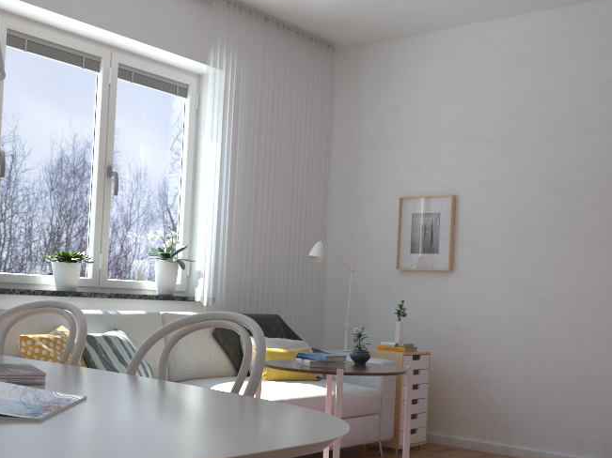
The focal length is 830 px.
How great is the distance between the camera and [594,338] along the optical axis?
5.09m

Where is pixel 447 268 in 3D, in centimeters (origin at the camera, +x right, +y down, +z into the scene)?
(97, 28, 573)

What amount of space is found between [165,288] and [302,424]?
163 inches

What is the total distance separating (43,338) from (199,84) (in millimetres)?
2511

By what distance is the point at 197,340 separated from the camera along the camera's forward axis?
4845 millimetres

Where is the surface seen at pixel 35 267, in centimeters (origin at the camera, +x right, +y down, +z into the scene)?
(-155, 22, 475)

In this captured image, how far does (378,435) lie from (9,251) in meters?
2.39

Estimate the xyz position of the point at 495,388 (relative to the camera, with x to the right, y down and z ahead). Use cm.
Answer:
(125, 105, 546)

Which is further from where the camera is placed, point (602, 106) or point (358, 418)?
point (602, 106)

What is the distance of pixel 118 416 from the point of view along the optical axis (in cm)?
120

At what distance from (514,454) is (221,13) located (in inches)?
135

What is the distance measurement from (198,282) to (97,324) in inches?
42.7

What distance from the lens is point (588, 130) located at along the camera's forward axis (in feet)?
17.3

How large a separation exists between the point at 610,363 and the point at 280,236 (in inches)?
92.2

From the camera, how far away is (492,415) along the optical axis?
215 inches

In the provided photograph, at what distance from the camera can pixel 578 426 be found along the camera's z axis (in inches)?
201

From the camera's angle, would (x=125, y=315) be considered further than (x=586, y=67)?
No

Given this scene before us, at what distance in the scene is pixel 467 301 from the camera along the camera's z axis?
5654 mm

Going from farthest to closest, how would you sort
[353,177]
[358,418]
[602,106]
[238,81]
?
[353,177] > [238,81] > [602,106] > [358,418]

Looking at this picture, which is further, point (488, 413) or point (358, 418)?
point (488, 413)

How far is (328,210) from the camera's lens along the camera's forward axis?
6480mm

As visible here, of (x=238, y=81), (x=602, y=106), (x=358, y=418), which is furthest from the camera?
(x=238, y=81)

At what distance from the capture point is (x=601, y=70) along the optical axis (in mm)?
5252
